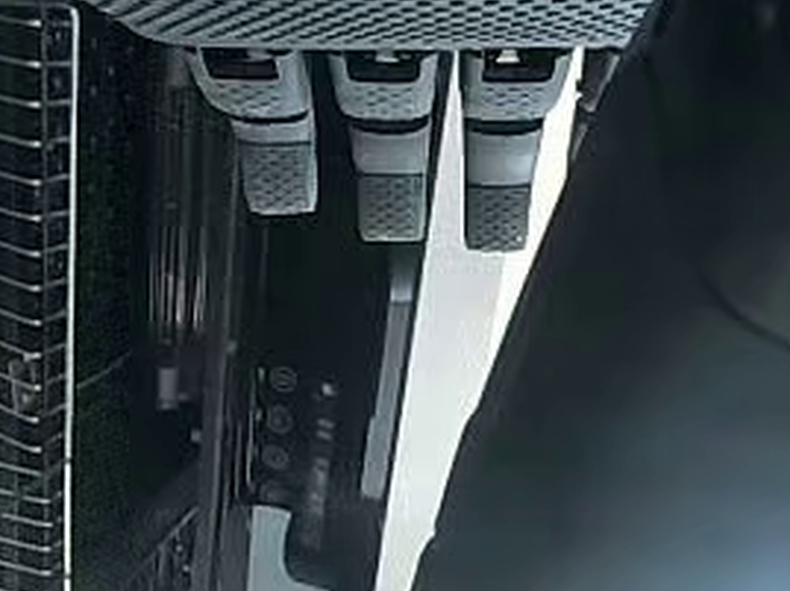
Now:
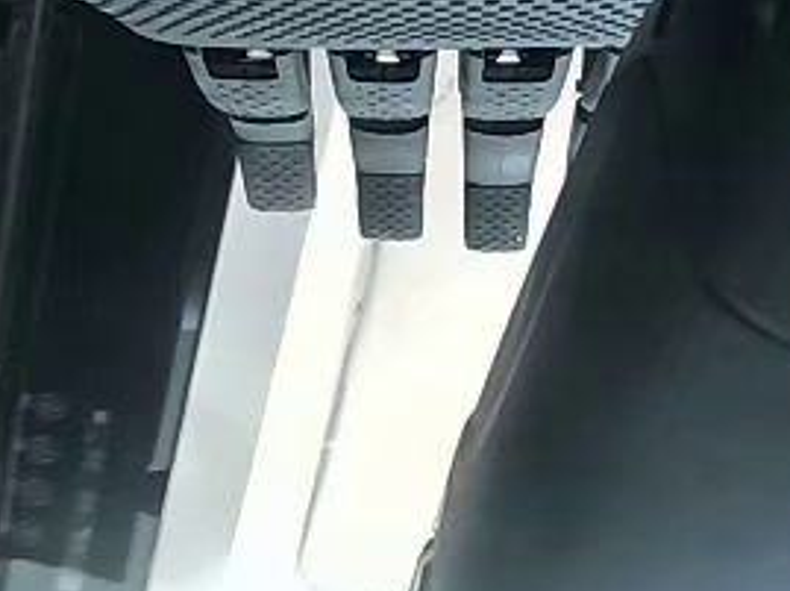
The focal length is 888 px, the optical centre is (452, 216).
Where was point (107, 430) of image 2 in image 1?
[333, 402]
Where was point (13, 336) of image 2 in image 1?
[244, 312]
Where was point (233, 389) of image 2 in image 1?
[447, 359]
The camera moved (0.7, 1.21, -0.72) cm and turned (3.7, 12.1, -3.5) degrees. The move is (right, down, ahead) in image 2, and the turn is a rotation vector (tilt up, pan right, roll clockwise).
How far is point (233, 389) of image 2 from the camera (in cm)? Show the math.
Match in image 1: (447, 359)
Lens distortion: small
Corrected for the turn = (447, 359) rotated by (-3.7, -12.1, 3.5) degrees = (244, 417)
Disparity in y = 417 - 389 = 28 px
Pixels from centre = 417 - 216 = 201 px
Depth = (focal length * move down - pixels from centre * move ahead) / disparity = (888 * 1.21 - 201 * (-0.72)) / 28 = (1074.48 - (-144.72)) / 28 = 1219.2 / 28 = 43.5 cm
